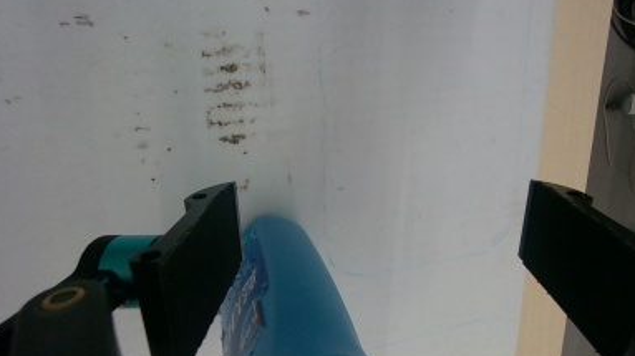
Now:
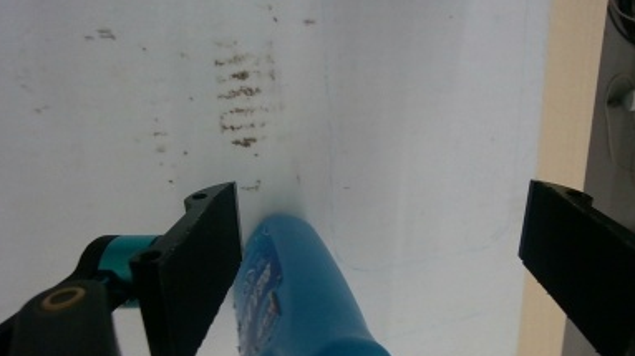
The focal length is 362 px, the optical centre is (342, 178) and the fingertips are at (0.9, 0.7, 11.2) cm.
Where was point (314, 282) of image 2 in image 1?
[303, 290]
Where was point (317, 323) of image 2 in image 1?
[303, 338]
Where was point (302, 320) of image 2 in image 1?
[289, 333]
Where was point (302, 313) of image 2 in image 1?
[289, 326]
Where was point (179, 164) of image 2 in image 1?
[163, 162]
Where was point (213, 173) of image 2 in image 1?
[198, 171]
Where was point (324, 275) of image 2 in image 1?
[314, 283]
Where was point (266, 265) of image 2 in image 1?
[252, 271]
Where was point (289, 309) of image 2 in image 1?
[273, 322]
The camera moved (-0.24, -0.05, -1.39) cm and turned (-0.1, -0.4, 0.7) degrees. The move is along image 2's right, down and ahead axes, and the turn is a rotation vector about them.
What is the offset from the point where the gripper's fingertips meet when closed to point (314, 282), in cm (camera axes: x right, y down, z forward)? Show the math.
In image 1: (303, 290)
Lens distortion: small
With the camera's turn undone = (303, 290) rotated by (0.1, 0.4, -0.7) degrees = (307, 290)
Parallax in y = 290 - 282 = 8 px, too small to triangulate
Depth: about 17.2 cm
Right of the camera = (x - centre x) * depth / focal length = (314 - 342) * 17.2 / 362 = -1.3 cm
Down from the camera = (y - centre y) * depth / focal length = (282 - 178) * 17.2 / 362 = 4.9 cm
Offset = (right, down, depth) - fingertips = (-1.3, 4.9, 17.2) - (0.9, 0.7, 11.2) = (-2.2, 4.2, 6.0) cm
Would the fingertips close on that exact spot? no
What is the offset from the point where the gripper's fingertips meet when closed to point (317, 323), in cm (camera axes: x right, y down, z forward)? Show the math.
In image 1: (303, 338)
Lens distortion: small
With the camera's turn undone = (303, 338) rotated by (0.1, 0.4, -0.7) degrees = (308, 338)
Parallax in y = 338 - 323 = 15 px
Pixels from centre = 338 - 178 = 160 px
Depth = (focal length * move down - pixels from centre * move ahead) / parallax = (362 * (-0.05) - 160 * (-1.39)) / 15 = (-18.1 - (-222.4)) / 15 = 204.3 / 15 = 13.6 cm
Right of the camera = (x - centre x) * depth / focal length = (317 - 342) * 13.6 / 362 = -0.9 cm
Down from the camera = (y - centre y) * depth / focal length = (323 - 178) * 13.6 / 362 = 5.4 cm
Offset = (right, down, depth) - fingertips = (-0.9, 5.4, 13.6) - (0.9, 0.7, 11.2) = (-1.8, 4.7, 2.4) cm
Would the fingertips close on that exact spot? no
